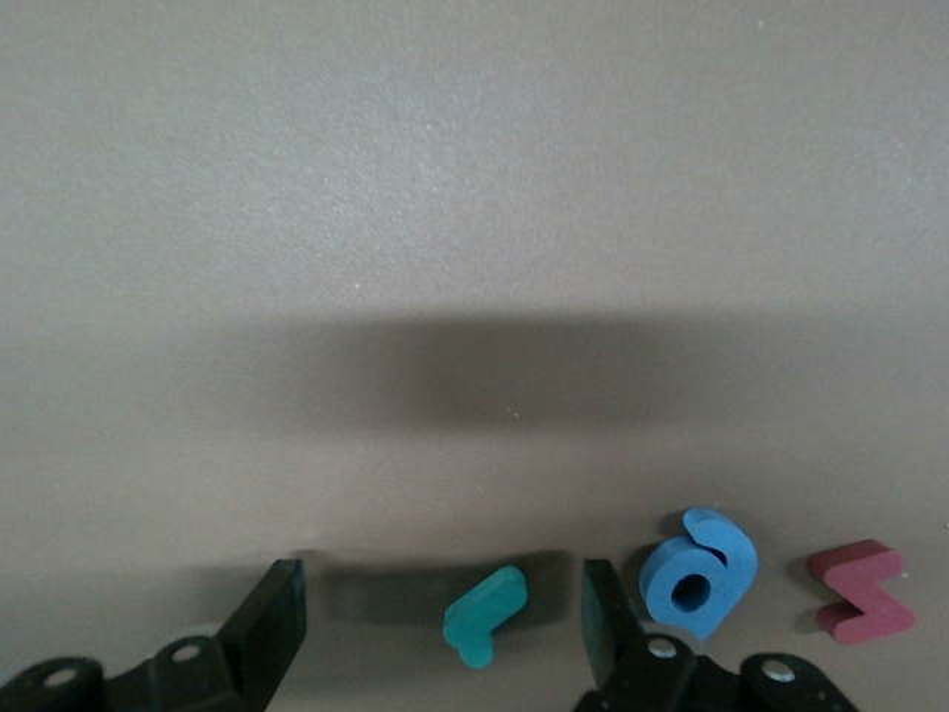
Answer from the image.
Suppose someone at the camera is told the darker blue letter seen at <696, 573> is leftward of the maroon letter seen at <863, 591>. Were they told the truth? yes
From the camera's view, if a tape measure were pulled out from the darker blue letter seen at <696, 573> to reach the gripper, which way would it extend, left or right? left
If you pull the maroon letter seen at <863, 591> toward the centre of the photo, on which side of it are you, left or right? left
